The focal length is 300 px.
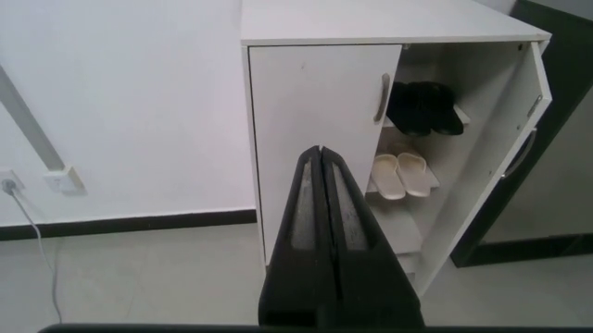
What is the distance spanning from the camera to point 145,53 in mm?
711

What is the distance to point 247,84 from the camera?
47.1cm

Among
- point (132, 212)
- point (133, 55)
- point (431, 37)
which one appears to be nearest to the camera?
point (431, 37)

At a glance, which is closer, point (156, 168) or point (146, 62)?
point (146, 62)

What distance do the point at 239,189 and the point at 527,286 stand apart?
3.404ft

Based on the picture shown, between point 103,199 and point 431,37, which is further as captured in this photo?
point 103,199

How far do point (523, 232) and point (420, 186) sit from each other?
17.56 inches

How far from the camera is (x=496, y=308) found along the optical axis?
0.968 metres

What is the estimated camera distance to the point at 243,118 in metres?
0.857

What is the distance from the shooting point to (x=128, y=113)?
2.646 feet

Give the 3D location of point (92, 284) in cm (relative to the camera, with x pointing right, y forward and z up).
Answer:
(-65.4, 97.5, -36.4)

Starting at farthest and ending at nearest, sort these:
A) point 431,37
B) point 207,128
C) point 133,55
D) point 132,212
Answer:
point 132,212 → point 207,128 → point 133,55 → point 431,37

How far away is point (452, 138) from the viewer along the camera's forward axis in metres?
0.775

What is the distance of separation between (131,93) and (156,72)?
9.3cm

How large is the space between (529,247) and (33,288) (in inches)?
65.09

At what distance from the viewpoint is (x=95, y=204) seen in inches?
39.69

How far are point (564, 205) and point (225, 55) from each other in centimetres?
104.7

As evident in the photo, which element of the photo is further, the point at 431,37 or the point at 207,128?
the point at 207,128

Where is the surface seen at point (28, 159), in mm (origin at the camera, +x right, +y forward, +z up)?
(-764, 865, 36)

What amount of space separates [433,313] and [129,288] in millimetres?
969

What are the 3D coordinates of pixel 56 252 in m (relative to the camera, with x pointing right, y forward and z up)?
(-0.824, 1.042, -0.280)

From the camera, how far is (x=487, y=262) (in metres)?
1.063

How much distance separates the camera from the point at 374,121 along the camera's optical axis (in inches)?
22.65
